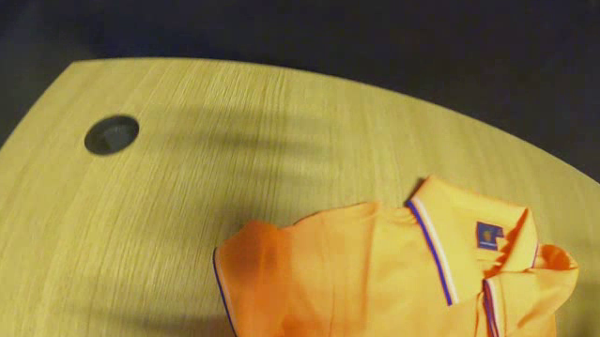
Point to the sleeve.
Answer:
(246, 277)

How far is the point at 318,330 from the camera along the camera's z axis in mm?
177

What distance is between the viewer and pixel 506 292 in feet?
0.687

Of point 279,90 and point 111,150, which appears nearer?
point 111,150

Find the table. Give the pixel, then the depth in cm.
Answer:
(77,253), 17.8 cm

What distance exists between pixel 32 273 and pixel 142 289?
0.107 m

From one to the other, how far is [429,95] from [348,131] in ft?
0.556

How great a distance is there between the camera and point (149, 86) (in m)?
0.311

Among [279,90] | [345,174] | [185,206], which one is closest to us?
[185,206]

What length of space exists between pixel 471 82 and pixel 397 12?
0.149 metres

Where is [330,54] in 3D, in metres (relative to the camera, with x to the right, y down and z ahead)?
(0.042, -0.162, 0.351)

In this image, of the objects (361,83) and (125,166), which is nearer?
(125,166)

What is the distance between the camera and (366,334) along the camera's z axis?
0.588 feet

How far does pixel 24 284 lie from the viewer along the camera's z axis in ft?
0.486

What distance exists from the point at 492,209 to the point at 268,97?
0.904ft

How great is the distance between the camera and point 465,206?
26.7 centimetres

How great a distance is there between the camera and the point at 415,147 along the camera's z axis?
1.029ft

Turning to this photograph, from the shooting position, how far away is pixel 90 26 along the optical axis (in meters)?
0.290

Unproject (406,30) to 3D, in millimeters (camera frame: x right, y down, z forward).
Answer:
(124, -183, 295)
